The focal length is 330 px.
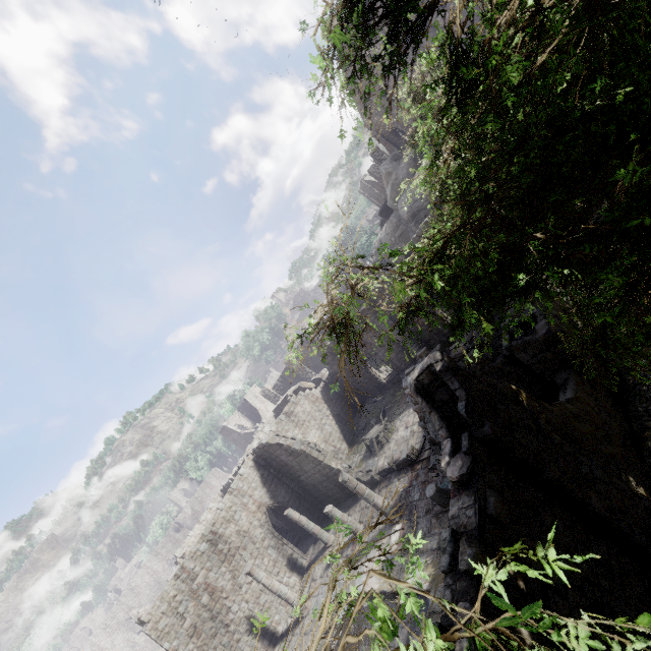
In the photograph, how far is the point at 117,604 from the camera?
50.2 metres

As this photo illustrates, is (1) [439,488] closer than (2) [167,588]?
Yes

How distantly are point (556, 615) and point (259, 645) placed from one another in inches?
953

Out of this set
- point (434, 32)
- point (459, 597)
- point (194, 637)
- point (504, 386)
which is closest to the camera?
point (459, 597)

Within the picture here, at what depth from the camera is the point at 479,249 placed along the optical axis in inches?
117

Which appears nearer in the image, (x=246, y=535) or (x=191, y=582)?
(x=191, y=582)

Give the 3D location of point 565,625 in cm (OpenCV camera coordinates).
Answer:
(352, 440, 479)

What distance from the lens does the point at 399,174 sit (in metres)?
30.0

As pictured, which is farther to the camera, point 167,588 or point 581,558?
point 167,588

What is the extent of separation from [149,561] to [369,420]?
53.7 meters

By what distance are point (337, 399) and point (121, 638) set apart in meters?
53.9

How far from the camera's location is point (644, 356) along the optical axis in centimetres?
481

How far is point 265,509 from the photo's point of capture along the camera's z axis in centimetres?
2209

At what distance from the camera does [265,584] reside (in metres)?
17.1

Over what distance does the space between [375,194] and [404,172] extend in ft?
79.8

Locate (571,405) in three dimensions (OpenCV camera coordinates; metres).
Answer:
(6.64, 2.16, 8.80)

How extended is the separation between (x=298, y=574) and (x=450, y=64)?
25.5 metres

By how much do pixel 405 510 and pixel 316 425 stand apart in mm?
13308

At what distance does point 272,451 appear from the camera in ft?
73.4

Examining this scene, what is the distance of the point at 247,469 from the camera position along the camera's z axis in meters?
23.2

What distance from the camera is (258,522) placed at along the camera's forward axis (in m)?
21.4

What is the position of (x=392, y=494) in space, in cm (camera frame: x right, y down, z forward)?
(352, 895, 1720)

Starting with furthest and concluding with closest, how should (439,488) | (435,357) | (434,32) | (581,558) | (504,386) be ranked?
(434,32), (439,488), (504,386), (435,357), (581,558)
